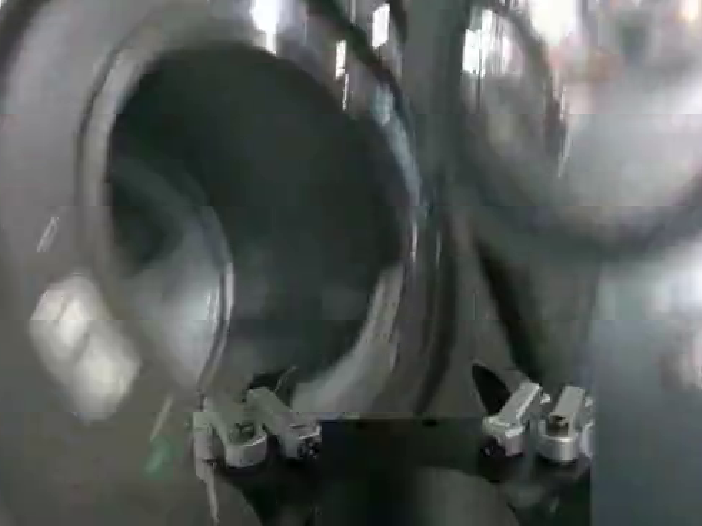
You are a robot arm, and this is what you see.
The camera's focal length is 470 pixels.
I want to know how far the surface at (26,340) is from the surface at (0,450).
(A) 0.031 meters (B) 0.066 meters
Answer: B
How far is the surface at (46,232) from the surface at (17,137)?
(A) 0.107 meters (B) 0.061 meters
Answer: B
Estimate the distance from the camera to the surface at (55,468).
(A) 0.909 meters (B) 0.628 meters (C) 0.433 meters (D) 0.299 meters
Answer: D
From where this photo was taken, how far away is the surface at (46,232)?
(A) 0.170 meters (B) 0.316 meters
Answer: B
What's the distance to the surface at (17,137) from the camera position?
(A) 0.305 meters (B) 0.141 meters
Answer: A
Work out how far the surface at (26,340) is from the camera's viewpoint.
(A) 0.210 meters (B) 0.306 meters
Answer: B
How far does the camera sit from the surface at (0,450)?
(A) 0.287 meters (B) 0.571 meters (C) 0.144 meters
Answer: A
